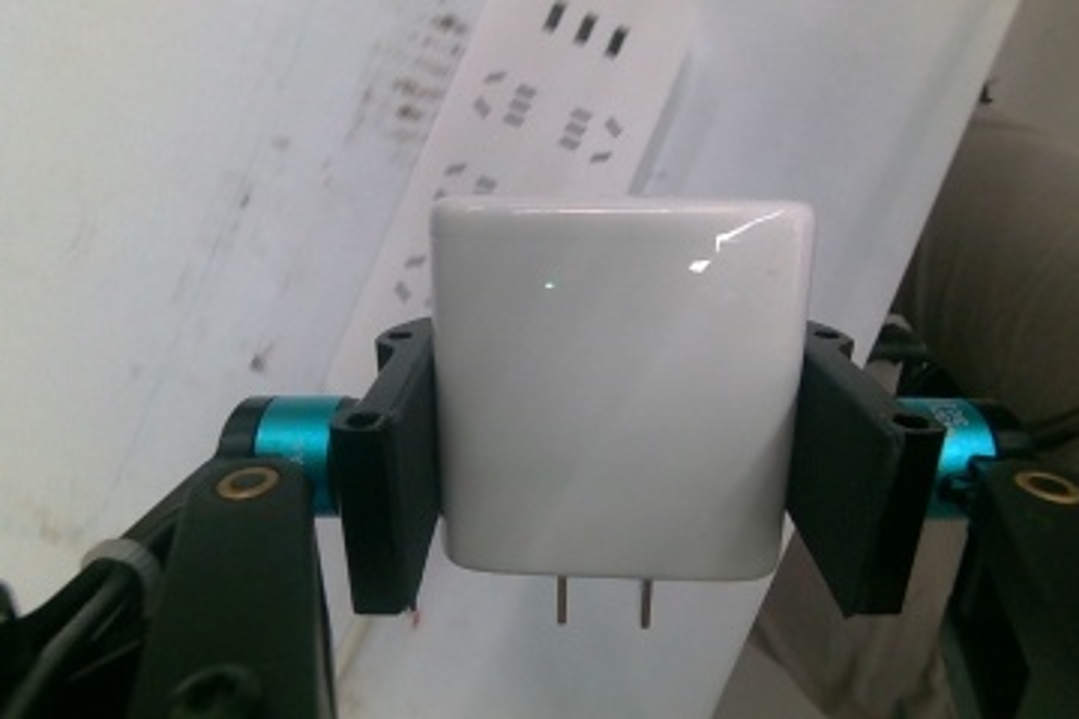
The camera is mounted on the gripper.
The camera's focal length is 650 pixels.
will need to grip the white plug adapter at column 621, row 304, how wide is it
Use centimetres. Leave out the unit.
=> 5.0
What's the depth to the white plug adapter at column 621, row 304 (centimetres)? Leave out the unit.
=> 8.8
